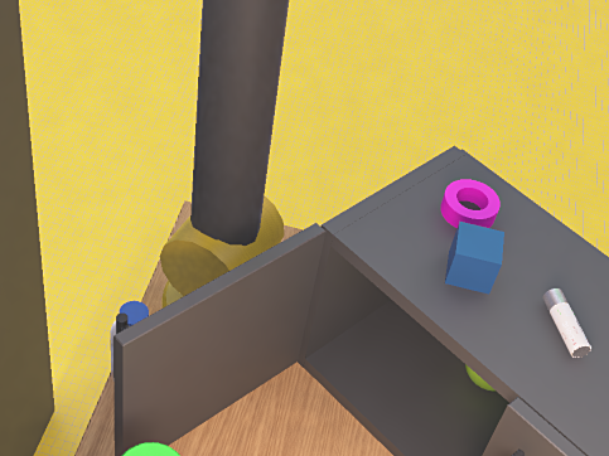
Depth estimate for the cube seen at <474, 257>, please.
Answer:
approximately 87.9 cm
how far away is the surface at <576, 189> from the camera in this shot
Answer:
approximately 228.0 cm
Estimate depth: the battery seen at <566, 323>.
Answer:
approximately 87.4 cm
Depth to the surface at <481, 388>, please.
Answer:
approximately 108.4 cm
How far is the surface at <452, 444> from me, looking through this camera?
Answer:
approximately 103.0 cm
